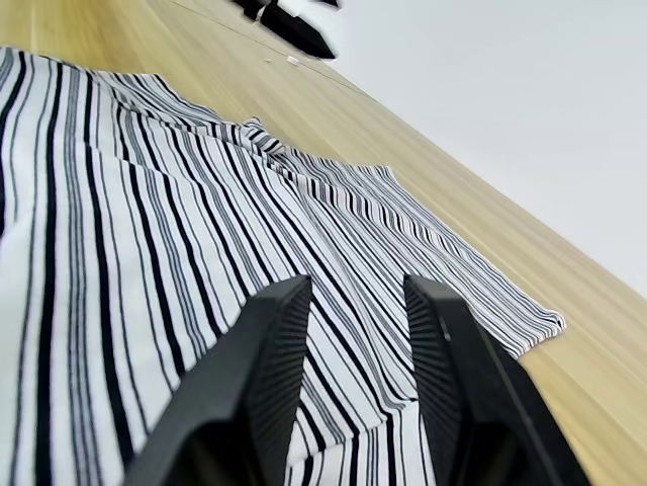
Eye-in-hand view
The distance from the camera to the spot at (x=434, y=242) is 355mm.
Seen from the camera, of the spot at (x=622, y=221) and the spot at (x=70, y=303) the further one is the spot at (x=622, y=221).
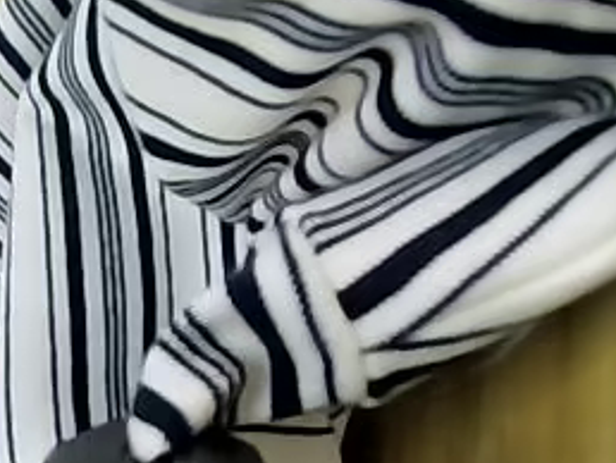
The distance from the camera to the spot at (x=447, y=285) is 93mm.
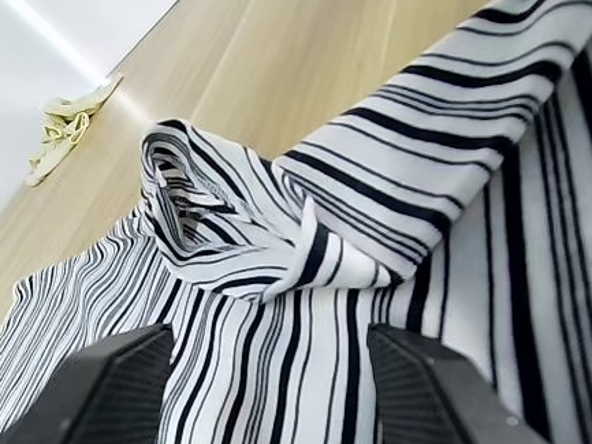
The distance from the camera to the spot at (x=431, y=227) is 124mm.
